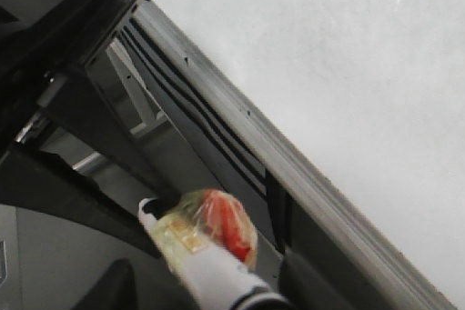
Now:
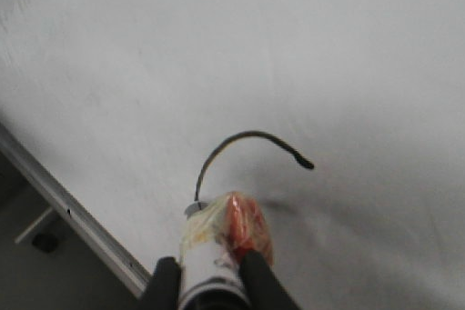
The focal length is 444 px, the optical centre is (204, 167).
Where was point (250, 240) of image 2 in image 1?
moved
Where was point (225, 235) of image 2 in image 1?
moved
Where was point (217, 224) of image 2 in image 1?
moved
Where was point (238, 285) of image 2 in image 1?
on the gripper
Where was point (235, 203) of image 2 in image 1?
moved
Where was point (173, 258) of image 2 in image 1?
on the gripper
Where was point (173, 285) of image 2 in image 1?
on the gripper
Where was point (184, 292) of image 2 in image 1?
on the gripper
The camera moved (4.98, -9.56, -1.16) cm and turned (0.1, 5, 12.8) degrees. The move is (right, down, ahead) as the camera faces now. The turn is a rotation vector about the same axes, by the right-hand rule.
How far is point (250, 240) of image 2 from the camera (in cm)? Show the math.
Match in image 1: it moved, so can't triangulate
Estimated depth ≈ 12.9 cm
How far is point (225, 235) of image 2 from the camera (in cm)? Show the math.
Match in image 1: it moved, so can't triangulate
Estimated depth ≈ 13.1 cm
